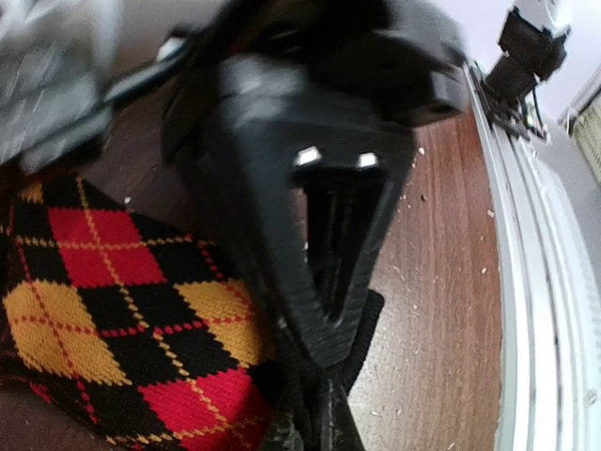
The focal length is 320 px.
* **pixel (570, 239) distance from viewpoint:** 22.7cm
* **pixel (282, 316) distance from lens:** 8.8cm
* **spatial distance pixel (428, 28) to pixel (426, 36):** 0.3cm
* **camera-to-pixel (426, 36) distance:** 6.0cm
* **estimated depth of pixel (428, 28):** 6.1cm
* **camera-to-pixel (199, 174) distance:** 8.5cm
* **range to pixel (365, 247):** 9.4cm
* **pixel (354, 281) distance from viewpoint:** 9.4cm
